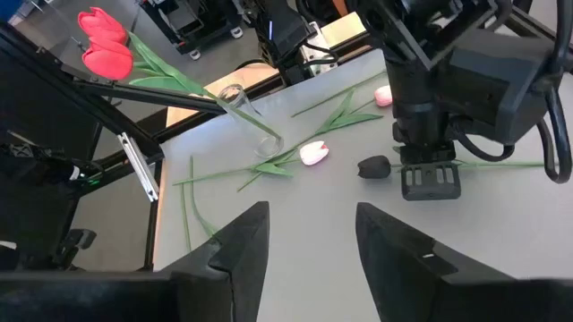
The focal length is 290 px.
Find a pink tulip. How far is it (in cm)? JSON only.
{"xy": [313, 152], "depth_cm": 47.5}
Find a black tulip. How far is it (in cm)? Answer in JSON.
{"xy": [374, 168], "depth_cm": 41.4}
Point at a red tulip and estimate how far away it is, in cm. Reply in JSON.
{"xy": [100, 26], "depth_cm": 31.9}
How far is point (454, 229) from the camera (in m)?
0.35
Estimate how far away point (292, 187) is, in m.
0.48
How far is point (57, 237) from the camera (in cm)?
63.7
